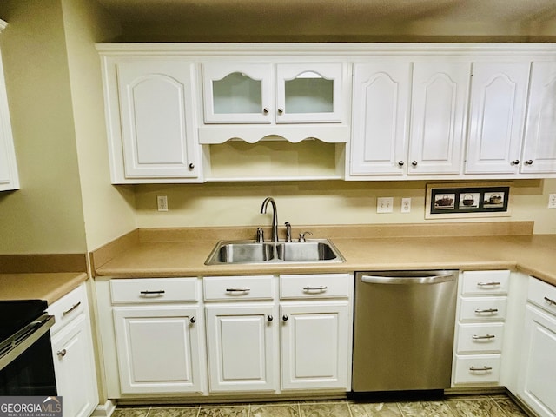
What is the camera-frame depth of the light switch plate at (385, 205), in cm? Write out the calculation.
Edges: (376, 205), (393, 205)
True span across the view ≈ 12.3 cm
Span in the image = 393 - 376 = 17 px
Focal length ≈ 310 px
Depth = focal length · true span / span in the image = 310 · 12.3 / 17 = 224.3 cm
